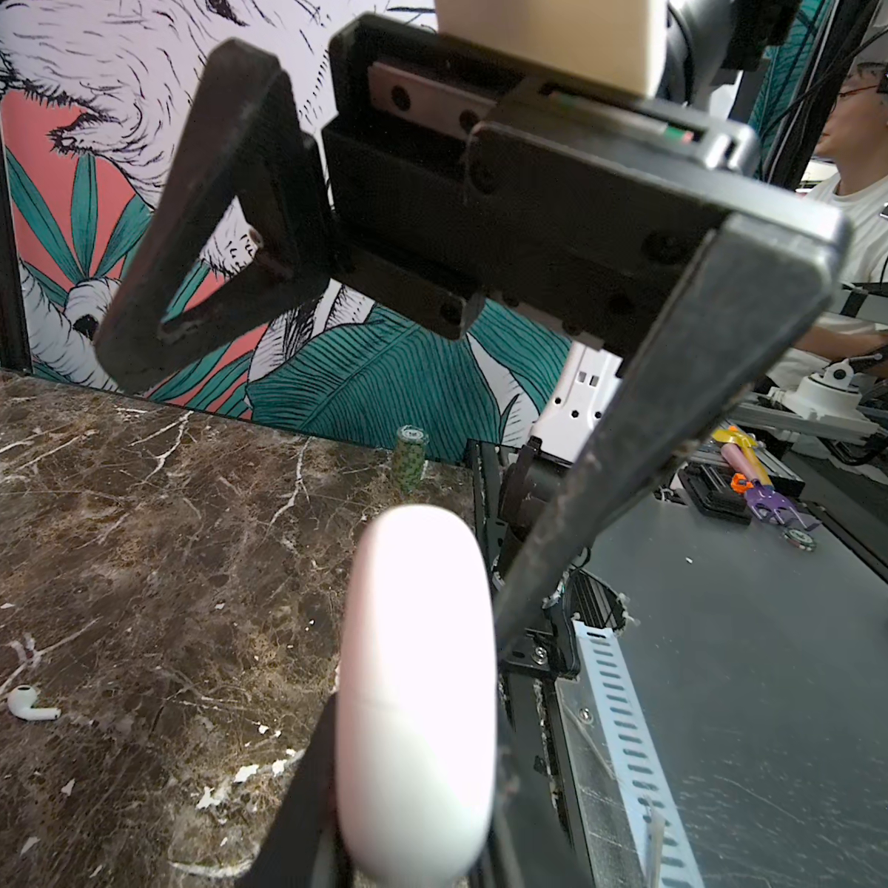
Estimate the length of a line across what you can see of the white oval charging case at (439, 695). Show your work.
Actual size ≈ 2.0 cm
Edges: (338, 694), (496, 697)
Apparent size = √((496 - 338)² + (697 - 694)²) = 158 px
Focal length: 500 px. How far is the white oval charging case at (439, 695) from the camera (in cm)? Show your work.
Depth = focal length · actual size / apparent size = 500 · 2.0 / 158 = 6.3 cm
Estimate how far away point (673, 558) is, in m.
0.606
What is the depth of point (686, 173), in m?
0.090
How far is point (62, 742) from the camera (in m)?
0.315
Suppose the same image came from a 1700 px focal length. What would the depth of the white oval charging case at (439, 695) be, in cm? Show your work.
Depth = focal length · actual size / apparent size = 1700 · 2.0 / 158 = 21.5 cm
